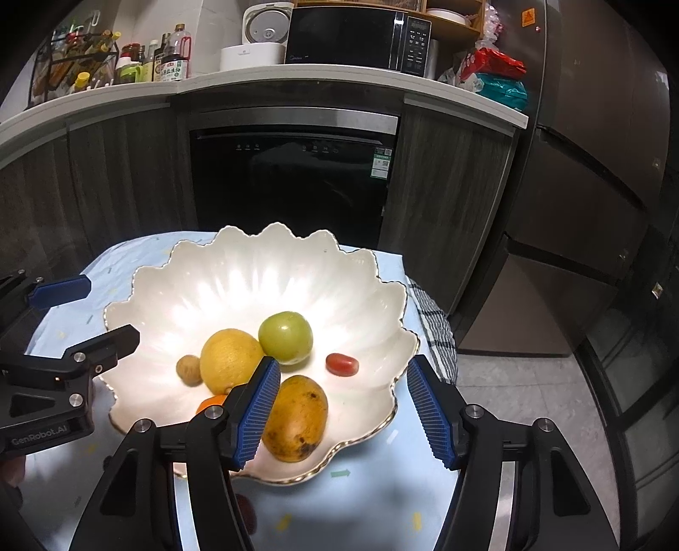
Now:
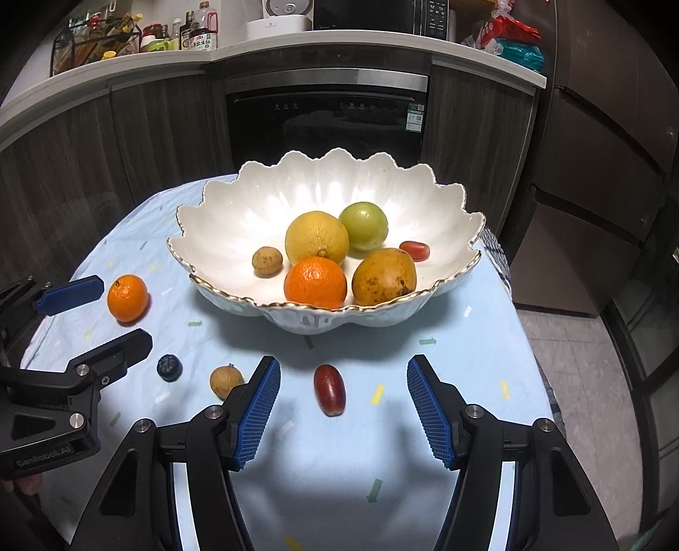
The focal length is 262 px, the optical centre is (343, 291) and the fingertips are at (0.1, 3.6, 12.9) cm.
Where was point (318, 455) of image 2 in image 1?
out of view
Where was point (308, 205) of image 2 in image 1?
[242, 293]
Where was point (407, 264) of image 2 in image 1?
[313, 414]
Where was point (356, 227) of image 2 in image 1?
[274, 346]
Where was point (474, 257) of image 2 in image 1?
[392, 410]
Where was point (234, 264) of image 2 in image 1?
[159, 369]
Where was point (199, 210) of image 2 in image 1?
[127, 306]
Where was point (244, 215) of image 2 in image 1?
[174, 307]
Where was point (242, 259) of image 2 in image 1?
[168, 362]
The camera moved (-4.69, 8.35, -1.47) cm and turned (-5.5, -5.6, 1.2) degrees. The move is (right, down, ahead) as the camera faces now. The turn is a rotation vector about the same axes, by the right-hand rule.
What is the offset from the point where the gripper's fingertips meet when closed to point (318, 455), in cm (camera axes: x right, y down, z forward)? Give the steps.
In image 1: out of view, so can't triangulate
Depth by eye ~ 13.1 cm
Right of the camera ~ -1.5 cm
Down from the camera ~ 9.6 cm
Offset = (right, down, depth) - fingertips = (-1.5, 9.6, 13.1) - (0.1, 3.6, 12.9) = (-1.6, 6.0, 0.2) cm
Would closing now pinch that exact spot? no
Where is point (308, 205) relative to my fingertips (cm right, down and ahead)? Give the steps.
In image 1: (242, 293)
Lens distortion: small
With the camera's turn undone = (242, 293) rotated by (5.5, 5.6, -1.2) degrees = (270, 270)
Parallax in y = 270 - 205 = 65 px
Pixels from centre = 270 - 291 = -21 px
Depth = (focal length * move down - pixels from centre * move ahead) / parallax = (262 * 8.35 - (-21) * (-1.47)) / 65 = (2187.7 - 30.87) / 65 = 2156.83 / 65 = 33.2 cm
Right of the camera ~ -4.7 cm
Down from the camera ~ -11.4 cm
Offset = (right, down, depth) - fingertips = (-4.7, -11.4, 33.2) - (0.1, 3.6, 12.9) = (-4.8, -15.0, 20.3) cm
Would closing now pinch that exact spot? no
